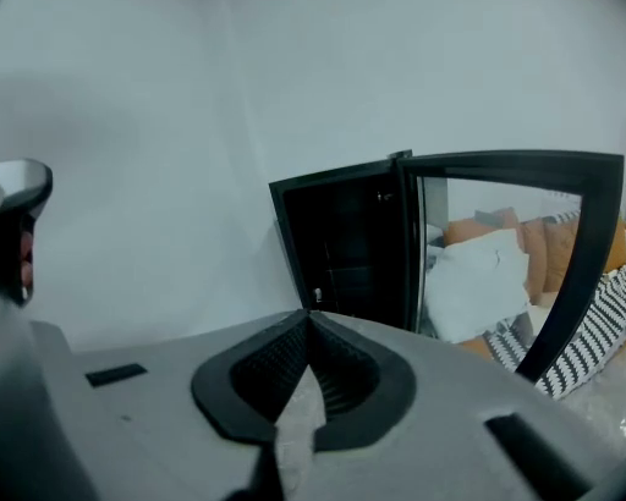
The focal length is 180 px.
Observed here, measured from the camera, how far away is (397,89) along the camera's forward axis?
543mm

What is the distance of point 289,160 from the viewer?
782 millimetres

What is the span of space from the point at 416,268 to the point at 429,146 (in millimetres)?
558

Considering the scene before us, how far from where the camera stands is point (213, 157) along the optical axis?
0.65 metres

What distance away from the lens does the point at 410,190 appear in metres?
0.38

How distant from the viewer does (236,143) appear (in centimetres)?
77.5

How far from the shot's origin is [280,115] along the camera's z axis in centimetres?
68.5

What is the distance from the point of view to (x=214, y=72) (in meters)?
0.59

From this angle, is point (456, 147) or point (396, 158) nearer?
point (396, 158)

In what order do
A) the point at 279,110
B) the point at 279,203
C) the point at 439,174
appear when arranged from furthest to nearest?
the point at 279,110 > the point at 279,203 > the point at 439,174

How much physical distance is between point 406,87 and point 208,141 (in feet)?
2.83

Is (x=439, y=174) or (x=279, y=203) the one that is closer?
(x=439, y=174)

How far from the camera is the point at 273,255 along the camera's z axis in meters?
0.95

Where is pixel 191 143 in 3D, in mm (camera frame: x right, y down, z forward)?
(-462, -390, 544)

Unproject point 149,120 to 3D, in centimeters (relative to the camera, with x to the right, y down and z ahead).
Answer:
(-52.2, -39.3, 37.4)

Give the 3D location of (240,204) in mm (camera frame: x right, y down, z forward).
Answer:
(-344, -211, 814)

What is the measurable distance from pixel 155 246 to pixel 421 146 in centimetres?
102.9

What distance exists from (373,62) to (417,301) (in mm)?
900

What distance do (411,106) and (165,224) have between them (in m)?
1.01

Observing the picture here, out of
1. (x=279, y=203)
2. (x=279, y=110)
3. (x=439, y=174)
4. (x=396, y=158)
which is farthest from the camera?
(x=279, y=110)

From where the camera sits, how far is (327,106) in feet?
2.09

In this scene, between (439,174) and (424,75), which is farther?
(424,75)

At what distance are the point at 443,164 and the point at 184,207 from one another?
2.375 feet
